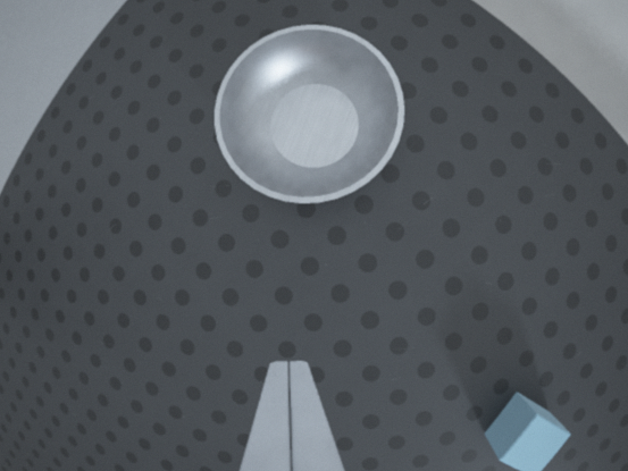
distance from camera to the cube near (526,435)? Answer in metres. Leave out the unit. 0.169
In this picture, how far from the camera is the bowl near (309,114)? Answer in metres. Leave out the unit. 0.216
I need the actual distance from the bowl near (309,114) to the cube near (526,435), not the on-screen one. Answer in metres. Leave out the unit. 0.231
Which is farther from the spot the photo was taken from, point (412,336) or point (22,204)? point (22,204)
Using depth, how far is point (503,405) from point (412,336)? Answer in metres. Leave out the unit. 0.083
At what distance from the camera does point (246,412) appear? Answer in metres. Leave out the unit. 0.225
